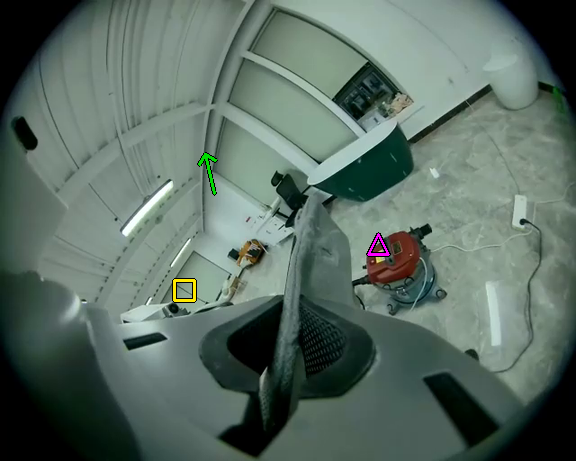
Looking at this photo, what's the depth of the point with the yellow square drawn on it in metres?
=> 4.75
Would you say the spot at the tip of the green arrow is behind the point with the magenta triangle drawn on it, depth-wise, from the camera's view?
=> yes
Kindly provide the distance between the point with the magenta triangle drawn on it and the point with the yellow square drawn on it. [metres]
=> 6.86
